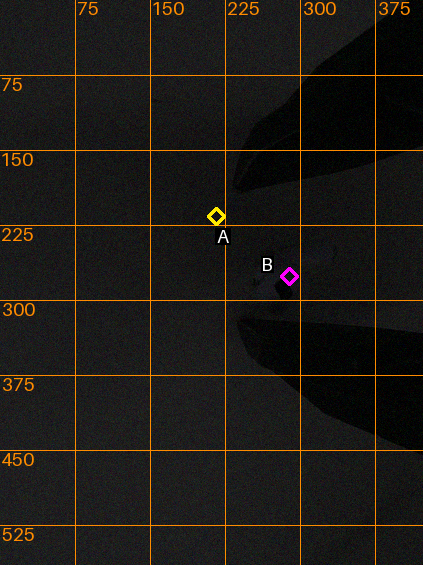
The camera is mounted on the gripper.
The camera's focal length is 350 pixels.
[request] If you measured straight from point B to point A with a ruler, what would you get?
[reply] around 3 cm
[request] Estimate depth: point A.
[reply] around 11 cm
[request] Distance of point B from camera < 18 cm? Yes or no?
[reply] yes
